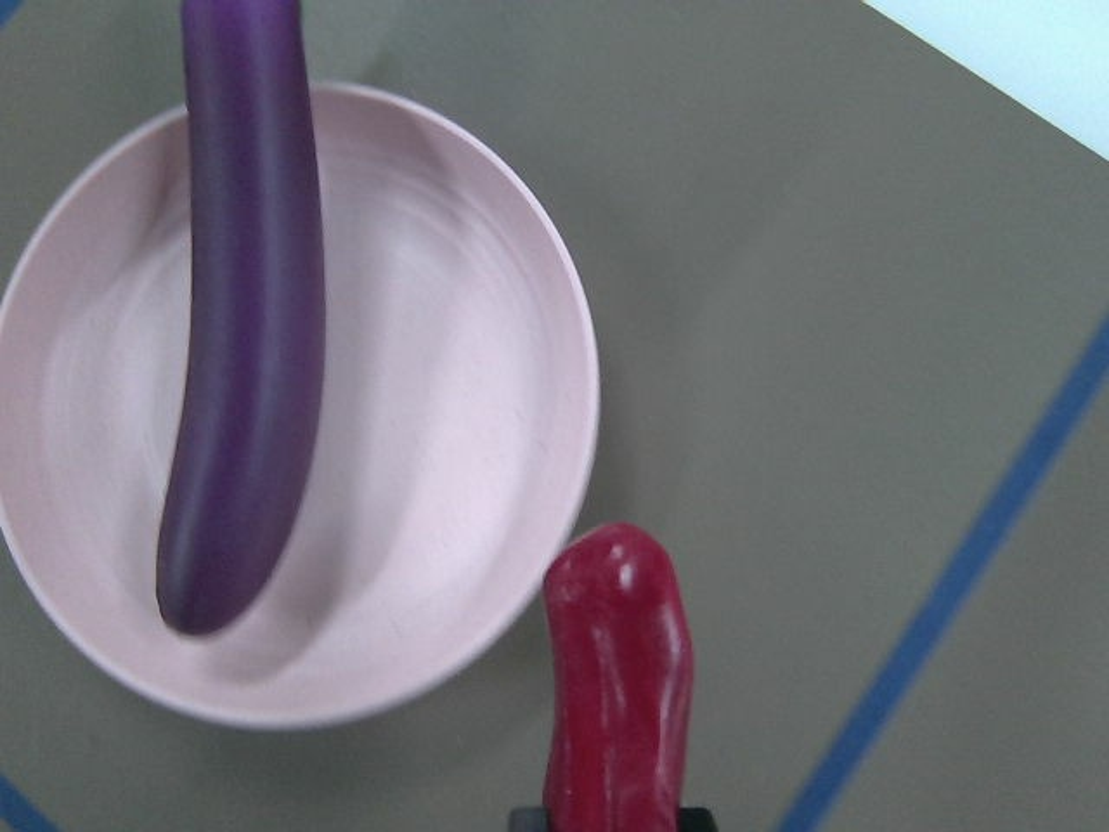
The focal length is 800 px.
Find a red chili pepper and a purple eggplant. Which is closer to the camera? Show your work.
Red chili pepper: pixel (621, 642), depth ~ 13.9 cm
Purple eggplant: pixel (255, 319), depth ~ 23.6 cm
Compare the depths: 13.9 < 23.6
Answer: red chili pepper
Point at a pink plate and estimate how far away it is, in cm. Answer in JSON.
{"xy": [460, 425], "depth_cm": 26.9}
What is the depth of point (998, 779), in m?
0.25
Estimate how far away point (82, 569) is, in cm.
25.8
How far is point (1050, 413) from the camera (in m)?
0.27
